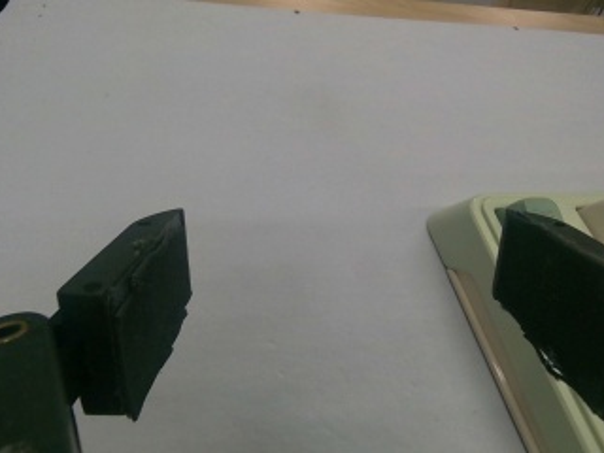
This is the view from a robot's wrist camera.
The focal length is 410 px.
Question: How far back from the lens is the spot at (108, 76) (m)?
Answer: The spot at (108, 76) sits about 0.235 metres away.

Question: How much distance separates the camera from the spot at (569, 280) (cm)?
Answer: Roughly 7.7 centimetres.

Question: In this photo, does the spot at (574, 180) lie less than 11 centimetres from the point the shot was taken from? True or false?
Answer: false

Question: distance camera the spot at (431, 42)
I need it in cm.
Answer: That's 32.5 centimetres.

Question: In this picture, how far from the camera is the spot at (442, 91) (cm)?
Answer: Around 27.6 centimetres.

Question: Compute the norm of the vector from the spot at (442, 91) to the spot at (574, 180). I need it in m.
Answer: 0.099 metres

